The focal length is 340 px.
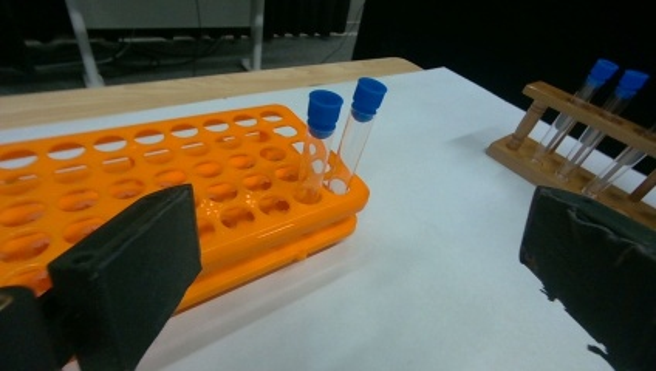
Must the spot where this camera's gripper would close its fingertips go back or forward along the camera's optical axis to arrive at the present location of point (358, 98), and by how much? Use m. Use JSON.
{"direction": "forward", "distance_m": 0.063}

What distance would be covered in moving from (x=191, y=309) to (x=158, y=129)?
0.398 ft

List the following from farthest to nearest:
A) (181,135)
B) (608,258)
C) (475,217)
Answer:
(475,217)
(181,135)
(608,258)

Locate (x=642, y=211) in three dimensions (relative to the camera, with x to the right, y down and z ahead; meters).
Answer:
(0.312, 0.025, 0.330)

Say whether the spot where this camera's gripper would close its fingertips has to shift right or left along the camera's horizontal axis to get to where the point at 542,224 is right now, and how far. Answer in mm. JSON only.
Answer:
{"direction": "right", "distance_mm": 41}

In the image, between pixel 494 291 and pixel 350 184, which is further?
pixel 494 291

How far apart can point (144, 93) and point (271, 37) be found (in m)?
2.07

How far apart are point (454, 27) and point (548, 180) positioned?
0.97 m

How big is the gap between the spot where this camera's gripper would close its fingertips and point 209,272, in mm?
104

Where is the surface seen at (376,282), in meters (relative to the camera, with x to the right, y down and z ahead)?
(0.033, 0.065, 0.226)

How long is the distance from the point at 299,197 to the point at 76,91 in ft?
1.04

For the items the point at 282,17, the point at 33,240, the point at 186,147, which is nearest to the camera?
the point at 33,240

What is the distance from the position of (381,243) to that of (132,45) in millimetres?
2051

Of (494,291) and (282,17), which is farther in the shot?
(282,17)

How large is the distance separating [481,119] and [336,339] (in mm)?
375

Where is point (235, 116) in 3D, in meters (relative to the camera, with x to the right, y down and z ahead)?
(-0.071, -0.053, 0.257)

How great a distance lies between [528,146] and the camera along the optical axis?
38.9cm

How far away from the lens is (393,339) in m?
0.20

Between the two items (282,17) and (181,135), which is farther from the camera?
(282,17)

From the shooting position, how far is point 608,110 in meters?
0.30

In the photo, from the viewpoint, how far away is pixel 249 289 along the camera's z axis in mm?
205

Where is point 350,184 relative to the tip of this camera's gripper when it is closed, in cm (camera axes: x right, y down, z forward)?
(0.5, -0.8, 10.3)

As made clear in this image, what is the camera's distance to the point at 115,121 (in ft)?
0.99

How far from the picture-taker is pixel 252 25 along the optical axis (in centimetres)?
165.1

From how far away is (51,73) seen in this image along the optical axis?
148.2 cm

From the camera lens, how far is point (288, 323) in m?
0.19

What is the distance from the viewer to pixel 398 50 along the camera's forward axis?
1.38 meters
